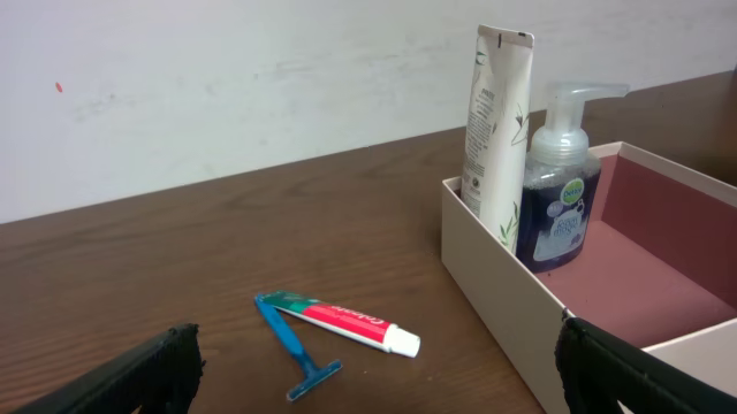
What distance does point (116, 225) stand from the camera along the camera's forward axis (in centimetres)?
49.3

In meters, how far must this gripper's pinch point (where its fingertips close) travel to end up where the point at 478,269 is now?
0.210

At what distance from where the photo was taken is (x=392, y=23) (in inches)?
21.70

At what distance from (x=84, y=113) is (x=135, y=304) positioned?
29.5 cm

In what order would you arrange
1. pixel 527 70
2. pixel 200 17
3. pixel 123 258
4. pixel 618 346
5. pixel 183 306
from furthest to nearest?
pixel 200 17
pixel 123 258
pixel 183 306
pixel 527 70
pixel 618 346

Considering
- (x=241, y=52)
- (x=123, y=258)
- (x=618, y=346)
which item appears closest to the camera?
(x=618, y=346)

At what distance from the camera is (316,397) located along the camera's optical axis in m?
0.263

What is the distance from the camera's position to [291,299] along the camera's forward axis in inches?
12.94

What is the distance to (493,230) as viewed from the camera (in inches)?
11.22

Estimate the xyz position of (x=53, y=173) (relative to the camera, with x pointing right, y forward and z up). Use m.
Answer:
(-0.442, 0.513, 0.048)

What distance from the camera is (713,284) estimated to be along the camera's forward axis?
0.299 metres

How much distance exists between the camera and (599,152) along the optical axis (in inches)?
13.89

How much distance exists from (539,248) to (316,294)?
0.205m

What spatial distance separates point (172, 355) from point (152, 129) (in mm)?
534

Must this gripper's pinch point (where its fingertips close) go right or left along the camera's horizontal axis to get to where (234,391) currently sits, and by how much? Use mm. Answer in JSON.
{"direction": "left", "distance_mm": 100}

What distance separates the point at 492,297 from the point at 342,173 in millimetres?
342

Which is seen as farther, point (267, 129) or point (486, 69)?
point (267, 129)

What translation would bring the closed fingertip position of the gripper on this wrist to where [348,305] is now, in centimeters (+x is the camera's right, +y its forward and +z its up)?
(-2.0, 24.0, -5.4)

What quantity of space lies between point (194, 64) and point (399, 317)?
0.429 meters

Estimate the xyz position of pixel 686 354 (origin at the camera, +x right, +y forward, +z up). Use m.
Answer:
(0.155, 0.182, -0.072)

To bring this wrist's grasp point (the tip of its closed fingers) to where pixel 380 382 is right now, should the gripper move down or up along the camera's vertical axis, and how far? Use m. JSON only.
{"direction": "down", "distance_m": 0.092}

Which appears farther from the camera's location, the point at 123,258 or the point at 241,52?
the point at 241,52

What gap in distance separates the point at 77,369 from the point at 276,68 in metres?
0.419

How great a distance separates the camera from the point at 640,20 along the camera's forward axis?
0.677 meters

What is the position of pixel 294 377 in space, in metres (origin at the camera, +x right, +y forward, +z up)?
(-0.058, 0.277, -0.127)

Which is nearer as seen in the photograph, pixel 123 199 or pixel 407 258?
pixel 407 258

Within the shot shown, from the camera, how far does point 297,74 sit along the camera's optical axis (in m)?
0.546
